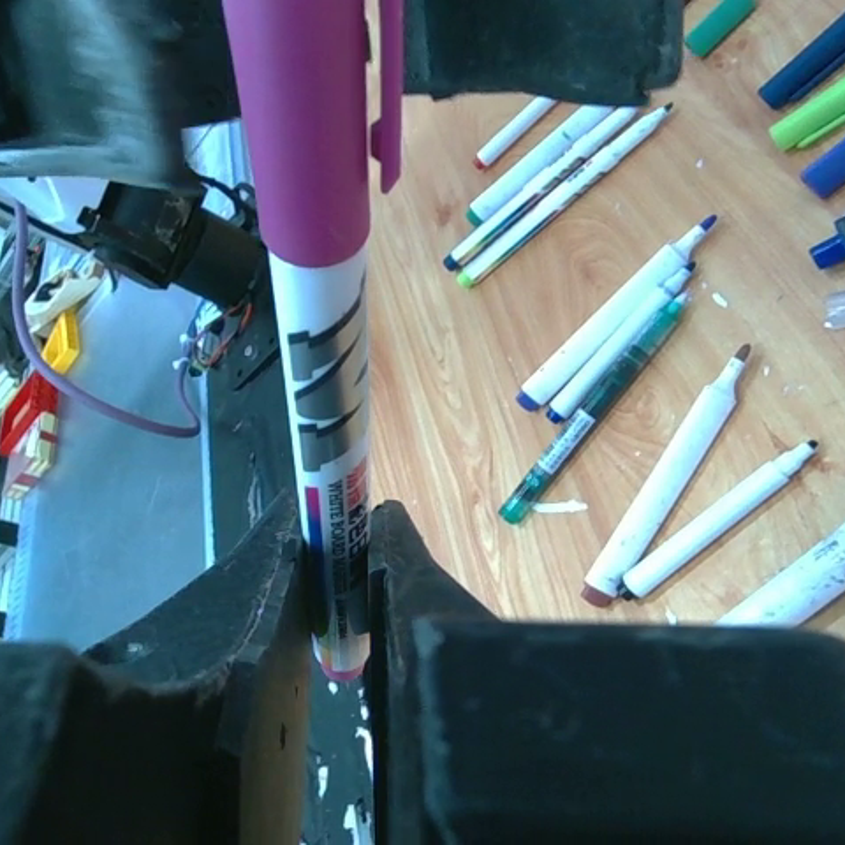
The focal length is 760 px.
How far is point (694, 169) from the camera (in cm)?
32.7
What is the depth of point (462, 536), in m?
0.36
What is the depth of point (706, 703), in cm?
3.2
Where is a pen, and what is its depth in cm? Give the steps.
Position in the image: (638, 352)
Edges: (506, 518), (686, 294)
Size in the image = √((686 − 506)² + (518 − 294)²) = 287 px
Physical size ≈ 11.9 cm
Depth = focal length × physical size / size in the image = 760 × 11.9 / 287 = 31.5 cm
